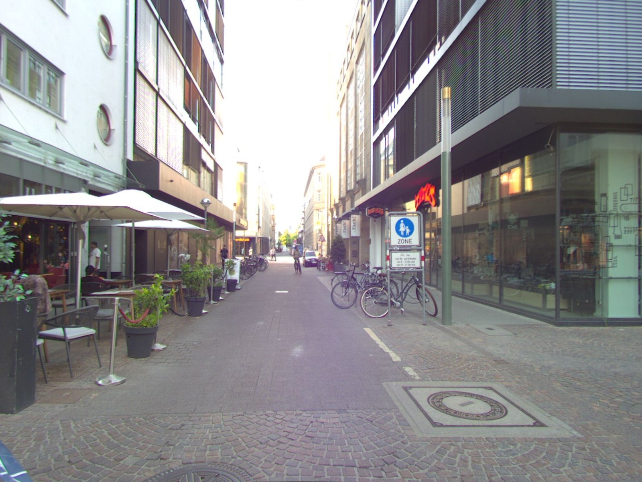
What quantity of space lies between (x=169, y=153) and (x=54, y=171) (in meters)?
9.64

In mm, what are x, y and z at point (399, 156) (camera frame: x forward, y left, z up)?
(17841, -3464, 3605)

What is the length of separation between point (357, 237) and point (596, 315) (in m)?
18.9

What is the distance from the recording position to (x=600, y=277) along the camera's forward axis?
8.53 metres

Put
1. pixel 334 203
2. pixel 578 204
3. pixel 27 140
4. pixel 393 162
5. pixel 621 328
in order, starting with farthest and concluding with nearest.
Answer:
pixel 334 203 → pixel 578 204 → pixel 393 162 → pixel 27 140 → pixel 621 328

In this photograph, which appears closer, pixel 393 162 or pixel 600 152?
pixel 600 152

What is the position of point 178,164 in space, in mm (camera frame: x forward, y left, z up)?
(21074, 7619, 3968)

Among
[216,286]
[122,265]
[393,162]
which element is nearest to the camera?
[216,286]

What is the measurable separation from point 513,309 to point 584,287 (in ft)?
4.80

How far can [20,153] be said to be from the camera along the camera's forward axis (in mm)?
8793

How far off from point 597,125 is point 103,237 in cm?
1470

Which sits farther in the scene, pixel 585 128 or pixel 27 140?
pixel 27 140

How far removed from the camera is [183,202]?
59.8ft

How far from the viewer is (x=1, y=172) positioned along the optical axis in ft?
26.9

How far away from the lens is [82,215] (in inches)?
272

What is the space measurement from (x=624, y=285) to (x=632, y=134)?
2.98 meters

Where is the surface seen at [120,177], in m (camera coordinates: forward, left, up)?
(12.14, 6.22, 1.92)

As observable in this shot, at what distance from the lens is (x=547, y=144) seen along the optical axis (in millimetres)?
9538

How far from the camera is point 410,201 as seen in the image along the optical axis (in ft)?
68.2

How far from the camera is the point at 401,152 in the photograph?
17.8 metres

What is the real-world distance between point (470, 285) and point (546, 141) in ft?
13.9

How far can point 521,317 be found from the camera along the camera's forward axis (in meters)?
8.61

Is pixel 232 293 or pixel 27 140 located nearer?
pixel 27 140
